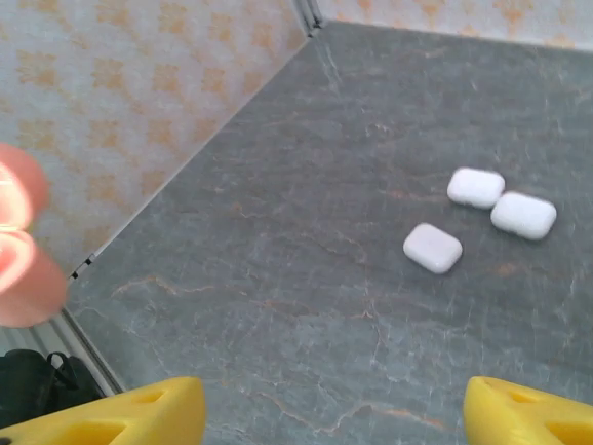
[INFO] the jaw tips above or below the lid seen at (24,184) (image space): Below.
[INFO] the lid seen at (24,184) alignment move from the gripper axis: 75 mm left; 43 mm up.
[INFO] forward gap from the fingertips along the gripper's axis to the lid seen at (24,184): 24 mm.
